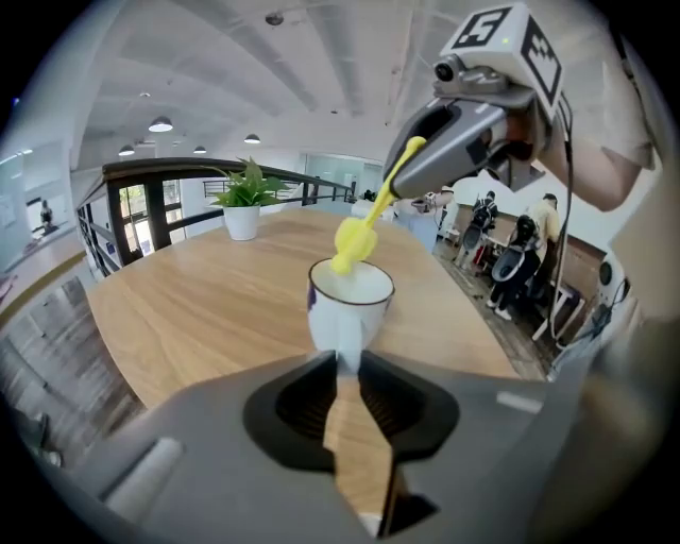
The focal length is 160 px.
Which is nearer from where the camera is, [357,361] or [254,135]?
[357,361]

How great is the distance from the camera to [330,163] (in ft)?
17.909

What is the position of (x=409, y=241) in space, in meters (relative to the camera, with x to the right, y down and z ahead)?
(0.316, -0.143, 0.735)

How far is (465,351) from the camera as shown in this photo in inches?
7.51

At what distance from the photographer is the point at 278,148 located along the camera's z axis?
4746mm

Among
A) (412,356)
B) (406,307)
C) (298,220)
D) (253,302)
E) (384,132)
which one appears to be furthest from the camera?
(384,132)

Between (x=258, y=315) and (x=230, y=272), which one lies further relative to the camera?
(x=230, y=272)

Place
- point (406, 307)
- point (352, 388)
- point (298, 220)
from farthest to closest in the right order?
point (298, 220), point (406, 307), point (352, 388)

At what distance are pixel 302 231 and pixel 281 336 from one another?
0.481m

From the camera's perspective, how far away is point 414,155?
9.7 cm

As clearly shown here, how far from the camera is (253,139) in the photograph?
12.420 ft

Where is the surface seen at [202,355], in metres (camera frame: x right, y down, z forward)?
(-0.158, 0.094, 0.133)

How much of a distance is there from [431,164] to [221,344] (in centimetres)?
26.5

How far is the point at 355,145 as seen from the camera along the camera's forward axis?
464.0 cm

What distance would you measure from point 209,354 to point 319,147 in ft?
21.075

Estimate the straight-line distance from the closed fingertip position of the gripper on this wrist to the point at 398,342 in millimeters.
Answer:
119

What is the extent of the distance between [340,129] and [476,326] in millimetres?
6391

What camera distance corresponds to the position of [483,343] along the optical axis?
204 mm

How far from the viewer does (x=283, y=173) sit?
104.3 cm

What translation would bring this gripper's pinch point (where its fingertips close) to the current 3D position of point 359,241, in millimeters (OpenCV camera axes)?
(6, -80, 30)

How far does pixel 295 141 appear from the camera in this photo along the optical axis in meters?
4.633

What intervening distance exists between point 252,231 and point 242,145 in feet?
23.514

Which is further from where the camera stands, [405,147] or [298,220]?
[298,220]

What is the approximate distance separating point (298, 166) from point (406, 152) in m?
6.569

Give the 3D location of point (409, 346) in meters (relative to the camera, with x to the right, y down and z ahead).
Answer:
(0.088, 0.101, 0.194)

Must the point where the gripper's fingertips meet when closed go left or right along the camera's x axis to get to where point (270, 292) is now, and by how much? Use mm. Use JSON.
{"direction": "left", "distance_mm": 129}

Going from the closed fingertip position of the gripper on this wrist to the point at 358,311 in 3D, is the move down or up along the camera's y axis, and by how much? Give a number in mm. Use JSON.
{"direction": "up", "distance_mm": 21}
